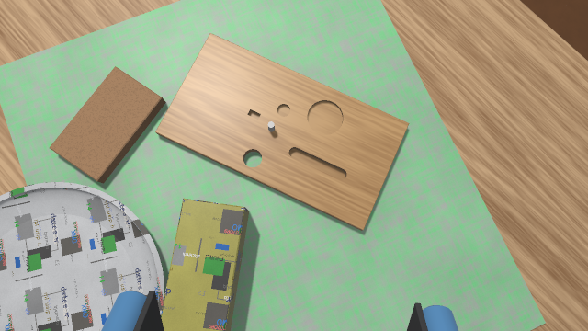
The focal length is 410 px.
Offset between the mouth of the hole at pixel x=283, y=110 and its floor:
4 mm
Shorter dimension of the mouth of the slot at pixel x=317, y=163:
9 mm
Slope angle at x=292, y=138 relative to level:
0°
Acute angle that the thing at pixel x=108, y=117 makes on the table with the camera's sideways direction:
56°
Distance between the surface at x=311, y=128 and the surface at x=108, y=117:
166 mm
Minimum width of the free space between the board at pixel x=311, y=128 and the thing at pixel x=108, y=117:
7 mm
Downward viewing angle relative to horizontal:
79°
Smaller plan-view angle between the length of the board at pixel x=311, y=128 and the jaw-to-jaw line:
23°
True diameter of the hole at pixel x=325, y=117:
30 mm
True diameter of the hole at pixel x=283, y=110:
11 mm
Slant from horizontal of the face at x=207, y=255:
0°
